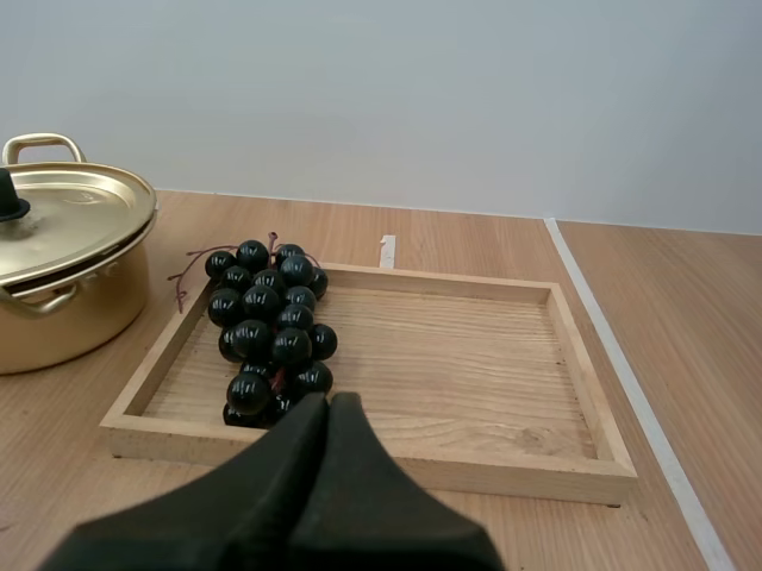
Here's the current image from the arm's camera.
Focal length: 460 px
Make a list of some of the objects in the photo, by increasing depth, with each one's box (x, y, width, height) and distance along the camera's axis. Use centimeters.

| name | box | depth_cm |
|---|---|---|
| gold metal pot | [0, 133, 156, 241] | 24.2 |
| black grape bunch | [205, 233, 133, 195] | 25.1 |
| wooden tray | [101, 264, 535, 240] | 27.9 |

